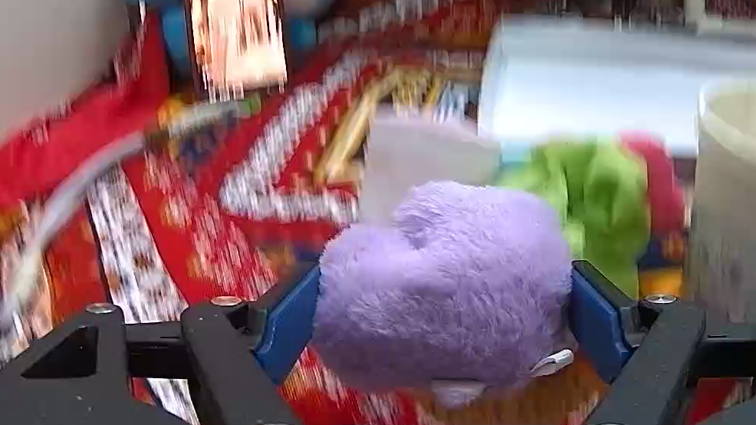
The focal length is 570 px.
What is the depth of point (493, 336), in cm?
11.9
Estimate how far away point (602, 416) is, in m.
0.06
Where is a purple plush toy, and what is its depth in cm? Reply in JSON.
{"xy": [448, 300], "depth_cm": 11.9}
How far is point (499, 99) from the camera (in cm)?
41.7
